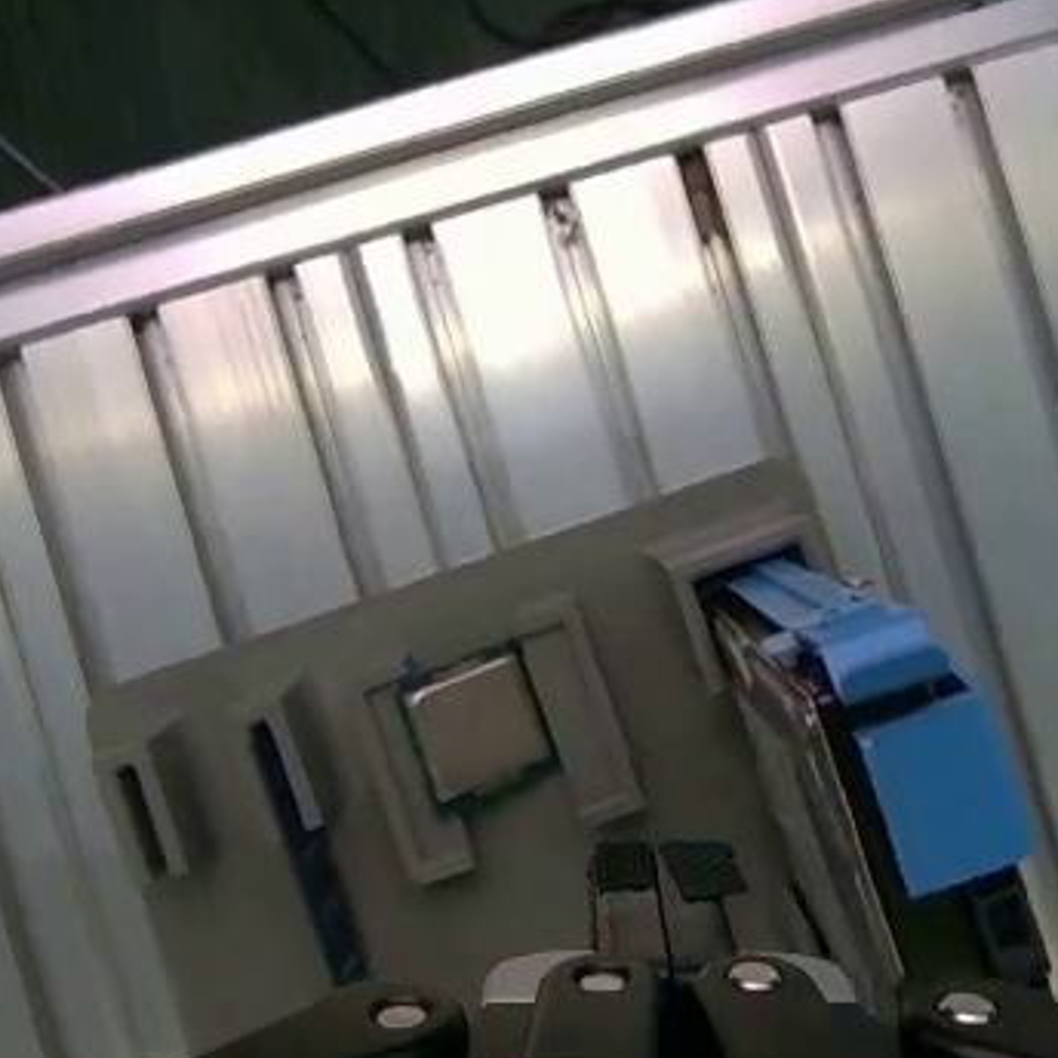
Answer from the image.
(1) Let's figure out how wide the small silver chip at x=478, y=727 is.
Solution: 3.3cm
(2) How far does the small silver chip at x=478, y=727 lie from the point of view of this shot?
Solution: 32.2cm
